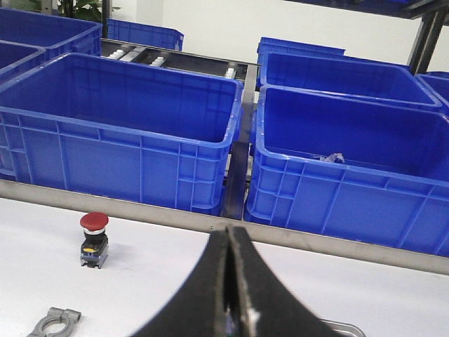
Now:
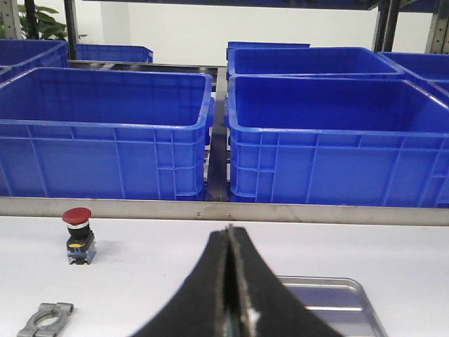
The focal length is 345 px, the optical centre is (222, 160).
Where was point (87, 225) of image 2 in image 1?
[103, 232]
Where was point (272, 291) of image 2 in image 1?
on the gripper
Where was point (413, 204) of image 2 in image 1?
[430, 250]
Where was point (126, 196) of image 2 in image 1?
[143, 200]
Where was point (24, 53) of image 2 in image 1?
[59, 32]
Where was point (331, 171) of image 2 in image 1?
[352, 207]
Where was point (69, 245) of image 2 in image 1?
[83, 249]
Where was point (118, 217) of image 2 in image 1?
[133, 219]
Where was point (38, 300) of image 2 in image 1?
[48, 301]
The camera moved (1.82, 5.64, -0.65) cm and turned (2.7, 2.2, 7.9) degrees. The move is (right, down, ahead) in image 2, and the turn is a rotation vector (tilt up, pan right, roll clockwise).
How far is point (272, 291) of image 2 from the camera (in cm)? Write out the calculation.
In image 1: it moves with the camera, so can't triangulate
Estimated depth ≈ 7.7 cm
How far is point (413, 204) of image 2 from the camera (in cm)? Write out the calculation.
In image 1: (430, 250)
Lens distortion: small
Without the rotation = (430, 250) rotated by (-2.7, -2.2, -7.9) degrees = (426, 237)
Parallax in y = 237 − 204 = 33 px
Pixels from centre = 237 − 160 = 77 px
Depth = (focal length × move down − pixels from centre × move ahead) / parallax = (345 × 5.64 − 77 × (-0.65)) / 33 = (1945.8 − (-50.05)) / 33 = 1995.85 / 33 = 60.5 cm
